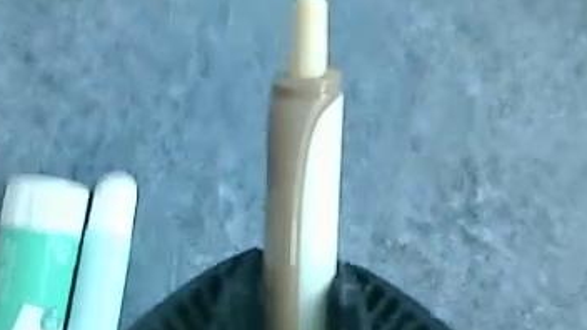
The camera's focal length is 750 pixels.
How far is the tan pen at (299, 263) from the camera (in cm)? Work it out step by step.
Physical size ≈ 1.2 cm
Edges: (264, 263), (336, 265)
Apparent size = √((336 − 264)² + (265 − 263)²) = 72 px
Distance from the camera = focal length × physical size ÷ apparent size = 750 × 1.2 ÷ 72 = 12.5 cm
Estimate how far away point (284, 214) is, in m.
0.121
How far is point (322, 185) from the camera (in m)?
0.122
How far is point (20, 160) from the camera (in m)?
0.199
